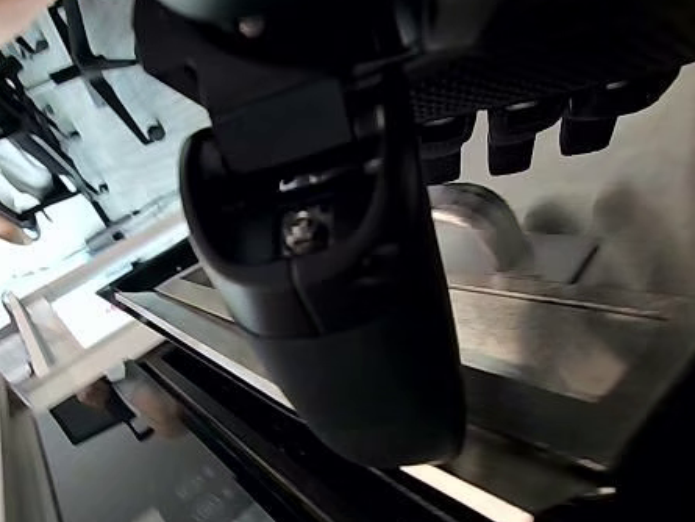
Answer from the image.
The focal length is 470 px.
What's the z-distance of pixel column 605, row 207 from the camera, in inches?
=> That's 7.1in.
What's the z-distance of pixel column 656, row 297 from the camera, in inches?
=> That's 5.2in.
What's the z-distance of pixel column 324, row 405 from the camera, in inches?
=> That's 2.7in.
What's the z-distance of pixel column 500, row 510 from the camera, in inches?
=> That's 3.5in.
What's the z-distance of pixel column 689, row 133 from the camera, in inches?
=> That's 6.8in.
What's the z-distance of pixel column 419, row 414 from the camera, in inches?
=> That's 2.9in.
